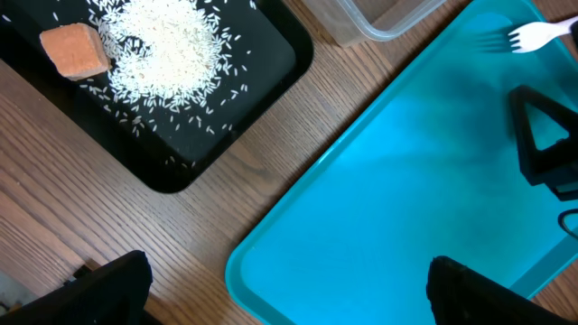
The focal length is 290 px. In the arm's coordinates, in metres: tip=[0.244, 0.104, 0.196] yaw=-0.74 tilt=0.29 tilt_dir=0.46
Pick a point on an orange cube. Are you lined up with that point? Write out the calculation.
Orange cube: pixel (70, 41)
Going straight down, the gripper lands at: (267, 159)
Offset right in the picture ≈ -0.157 m
Offset up in the picture ≈ 0.102 m
Picture right, in the arm's axes = (cos(yaw), sin(yaw)) = (cos(-0.74), sin(-0.74)) = (0.738, -0.674)
Picture up, in the arm's axes = (-sin(yaw), cos(yaw)) = (0.674, 0.738)
Move = offset right · picture right + offset up · picture up = -0.157 · (0.738, -0.674) + 0.102 · (0.674, 0.738) = (-0.047, 0.181) m
New position = tip + move = (0.244, 0.104) + (-0.047, 0.181) = (0.197, 0.285) m
Distance to move = √((-0.047)² + 0.181²) = 0.187 m
Lined up (within 0.02 m)? 0.187 ≥ 0.02, so no
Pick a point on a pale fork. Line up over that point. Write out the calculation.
Pale fork: pixel (536, 32)
Going straight down, the gripper lands at: (267, 159)
Offset right in the picture ≈ 0.251 m
Offset up in the picture ≈ 0.122 m
Picture right, in the arm's axes = (cos(yaw), sin(yaw)) = (cos(-0.74), sin(-0.74)) = (0.738, -0.674)
Picture up, in the arm's axes = (-sin(yaw), cos(yaw)) = (0.674, 0.738)
Move = offset right · picture right + offset up · picture up = 0.251 · (0.738, -0.674) + 0.122 · (0.674, 0.738) = (0.267, -0.079) m
New position = tip + move = (0.244, 0.104) + (0.267, -0.079) = (0.511, 0.025) m
Distance to move = √(0.267² + (-0.079)²) = 0.278 m
Lined up before moving (within 0.02 m)? 0.278 ≥ 0.02, so no
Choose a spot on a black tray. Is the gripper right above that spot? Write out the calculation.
Black tray: pixel (275, 37)
Going straight down, the gripper lands at: (267, 159)
Offset right in the picture ≈ 0.009 m
Offset up in the picture ≈ 0.115 m
Picture right, in the arm's axes = (cos(yaw), sin(yaw)) = (cos(-0.74), sin(-0.74)) = (0.738, -0.674)
Picture up, in the arm's axes = (-sin(yaw), cos(yaw)) = (0.674, 0.738)
Move = offset right · picture right + offset up · picture up = 0.009 · (0.738, -0.674) + 0.115 · (0.674, 0.738) = (0.084, 0.079) m
New position = tip + move = (0.244, 0.104) + (0.084, 0.079) = (0.328, 0.183) m
Distance to move = √(0.084² + 0.079²) = 0.115 m
Lined up (within 0.02 m)? 0.115 ≥ 0.02, so no
